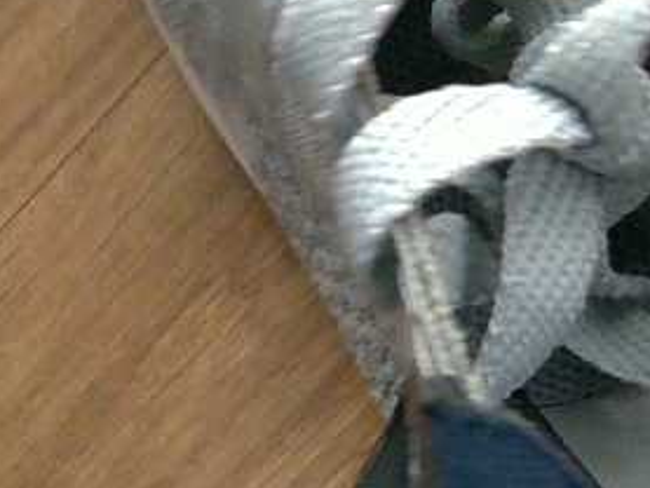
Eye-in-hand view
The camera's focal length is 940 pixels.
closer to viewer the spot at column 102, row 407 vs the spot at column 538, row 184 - The spot at column 538, row 184.
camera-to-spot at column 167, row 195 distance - 174 mm.
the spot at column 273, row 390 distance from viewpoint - 169 mm.
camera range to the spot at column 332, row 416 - 167 mm.
